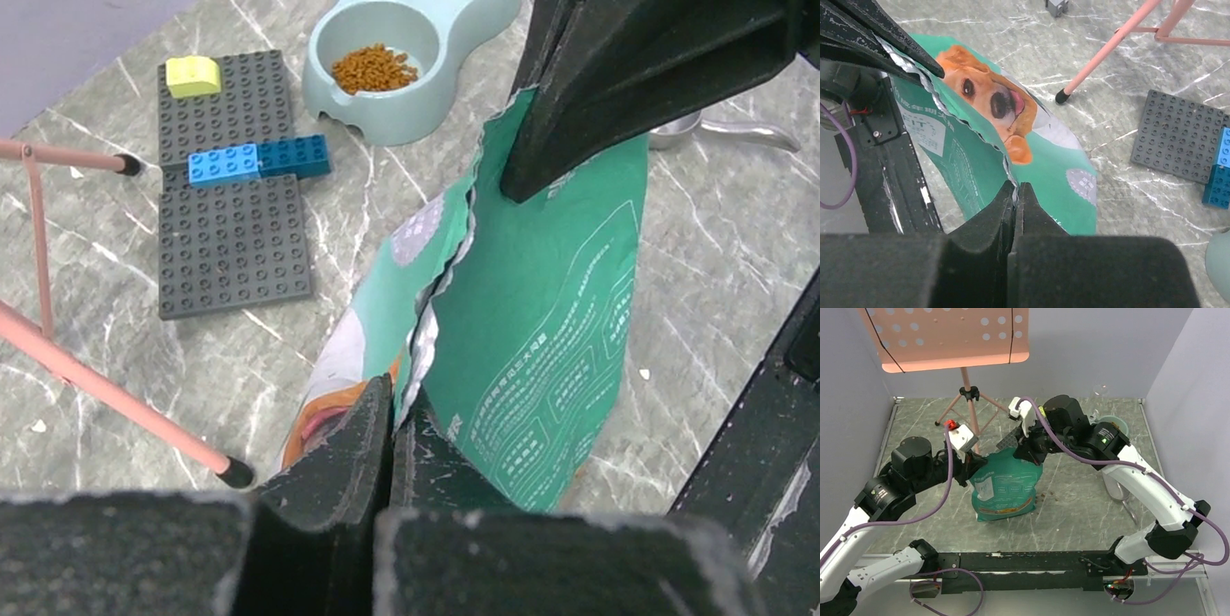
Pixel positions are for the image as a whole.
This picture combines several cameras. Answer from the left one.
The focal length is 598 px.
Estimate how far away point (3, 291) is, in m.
0.529
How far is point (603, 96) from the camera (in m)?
0.151
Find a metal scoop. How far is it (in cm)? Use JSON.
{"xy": [725, 128], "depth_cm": 60.8}
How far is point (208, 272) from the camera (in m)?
0.515
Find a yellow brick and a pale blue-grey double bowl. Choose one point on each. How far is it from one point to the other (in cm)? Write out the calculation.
Yellow brick: pixel (192, 74), depth: about 57.8 cm
Pale blue-grey double bowl: pixel (393, 119), depth: about 57.3 cm
Difference in the image plane: about 20.1 cm
Depth difference = 57.8 - 57.3 = 0.5 cm
Total distance = sqrt(difference in the image plane^2 + depth difference^2) = sqrt(20.1^2 + 0.5^2) = 20.1 cm
